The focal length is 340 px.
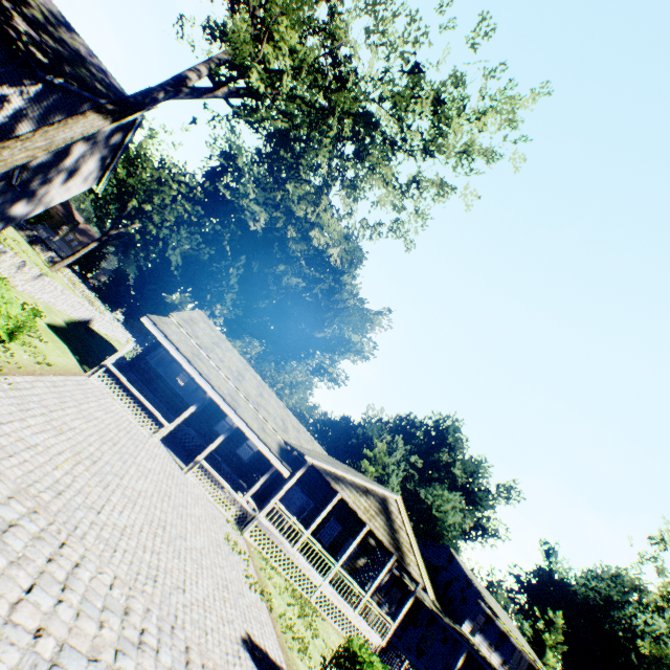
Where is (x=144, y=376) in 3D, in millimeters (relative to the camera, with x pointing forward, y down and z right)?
(18297, 2259, -10378)

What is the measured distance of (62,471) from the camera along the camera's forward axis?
270 inches

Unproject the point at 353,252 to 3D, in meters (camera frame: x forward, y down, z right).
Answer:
(48.16, -11.81, 2.63)

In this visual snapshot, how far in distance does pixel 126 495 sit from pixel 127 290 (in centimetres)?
5632

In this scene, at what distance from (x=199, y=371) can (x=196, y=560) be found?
842cm

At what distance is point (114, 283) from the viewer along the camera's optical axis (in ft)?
185

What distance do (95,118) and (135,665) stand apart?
42.4ft

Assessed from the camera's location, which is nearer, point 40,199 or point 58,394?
point 58,394

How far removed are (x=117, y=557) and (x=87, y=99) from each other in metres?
22.2

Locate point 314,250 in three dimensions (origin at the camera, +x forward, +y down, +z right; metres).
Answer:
(49.00, -12.33, -2.99)

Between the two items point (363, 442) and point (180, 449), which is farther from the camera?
point (363, 442)

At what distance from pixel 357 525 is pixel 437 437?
118 ft

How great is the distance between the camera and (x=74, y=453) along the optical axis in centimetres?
793

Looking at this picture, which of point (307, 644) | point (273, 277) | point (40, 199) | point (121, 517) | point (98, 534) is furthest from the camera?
point (273, 277)

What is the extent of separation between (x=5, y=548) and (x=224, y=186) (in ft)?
143

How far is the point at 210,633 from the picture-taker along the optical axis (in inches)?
268

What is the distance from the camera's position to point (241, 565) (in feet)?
39.1

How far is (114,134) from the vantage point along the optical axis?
21.1 metres

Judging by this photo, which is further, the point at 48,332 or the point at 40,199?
the point at 40,199

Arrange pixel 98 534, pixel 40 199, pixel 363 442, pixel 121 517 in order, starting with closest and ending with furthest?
pixel 98 534 < pixel 121 517 < pixel 40 199 < pixel 363 442

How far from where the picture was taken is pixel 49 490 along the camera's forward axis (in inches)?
237

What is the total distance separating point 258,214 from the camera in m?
42.0

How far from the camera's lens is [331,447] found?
184ft
